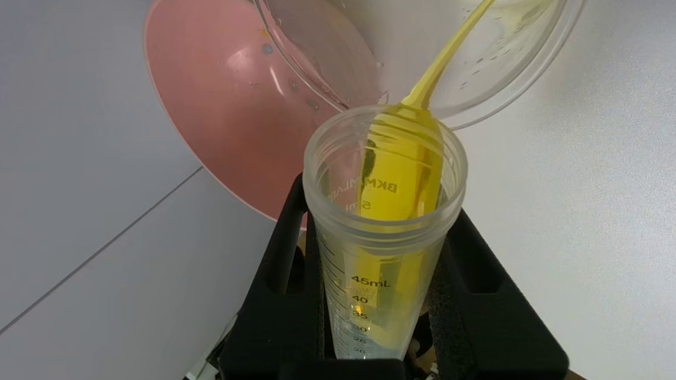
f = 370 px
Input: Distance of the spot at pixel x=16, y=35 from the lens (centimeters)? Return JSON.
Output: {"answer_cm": 20.8}
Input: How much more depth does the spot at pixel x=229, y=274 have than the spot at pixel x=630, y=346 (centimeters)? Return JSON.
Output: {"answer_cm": 34.5}
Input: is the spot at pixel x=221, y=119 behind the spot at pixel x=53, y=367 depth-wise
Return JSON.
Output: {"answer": false}
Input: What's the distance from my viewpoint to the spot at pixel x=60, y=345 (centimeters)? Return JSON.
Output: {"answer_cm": 34.5}
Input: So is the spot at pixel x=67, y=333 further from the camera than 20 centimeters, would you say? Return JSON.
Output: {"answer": true}
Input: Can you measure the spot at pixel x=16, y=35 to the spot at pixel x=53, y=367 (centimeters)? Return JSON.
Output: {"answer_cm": 30.4}
